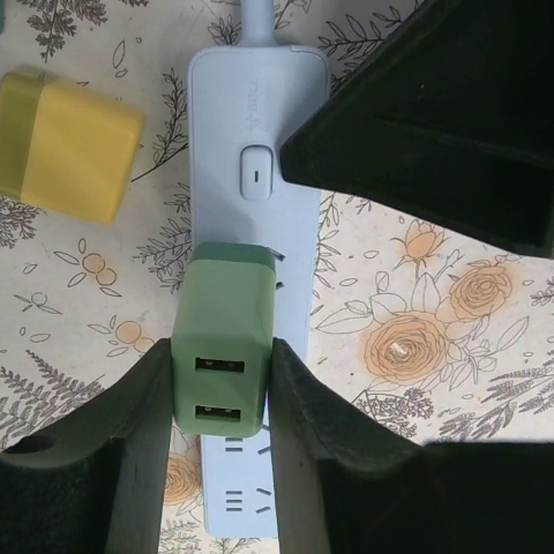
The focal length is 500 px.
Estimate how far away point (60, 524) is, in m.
0.050
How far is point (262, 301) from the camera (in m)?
0.133
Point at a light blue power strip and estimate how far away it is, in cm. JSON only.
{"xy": [259, 81], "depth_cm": 14.9}
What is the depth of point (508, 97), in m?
0.110
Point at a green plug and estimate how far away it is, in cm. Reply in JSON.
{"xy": [225, 314], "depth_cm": 12.6}
